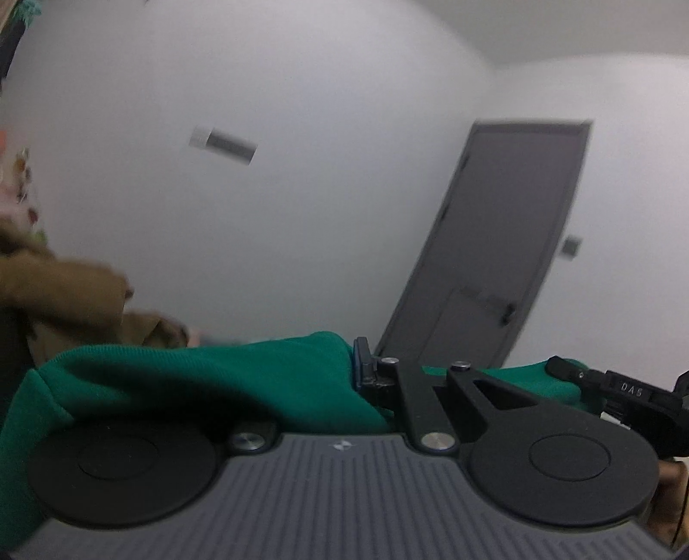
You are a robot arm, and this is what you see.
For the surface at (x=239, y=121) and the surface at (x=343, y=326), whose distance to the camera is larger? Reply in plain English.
Between the surface at (x=343, y=326) and the surface at (x=239, y=121), the one that lies farther from the camera is the surface at (x=343, y=326).
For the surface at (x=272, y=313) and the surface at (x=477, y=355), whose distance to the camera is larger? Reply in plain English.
Between the surface at (x=477, y=355) and the surface at (x=272, y=313), the one that lies farther from the camera is the surface at (x=272, y=313).
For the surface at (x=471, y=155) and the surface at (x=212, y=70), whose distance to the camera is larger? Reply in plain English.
Between the surface at (x=212, y=70) and the surface at (x=471, y=155), the one that lies farther from the camera is the surface at (x=471, y=155).
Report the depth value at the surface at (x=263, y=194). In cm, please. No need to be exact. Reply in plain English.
The distance between the lens and the surface at (x=263, y=194) is 165 centimeters.
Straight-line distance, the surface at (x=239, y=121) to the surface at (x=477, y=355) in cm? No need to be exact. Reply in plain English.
The Euclidean distance from the surface at (x=239, y=121) to the surface at (x=477, y=355) measures 173 centimeters.
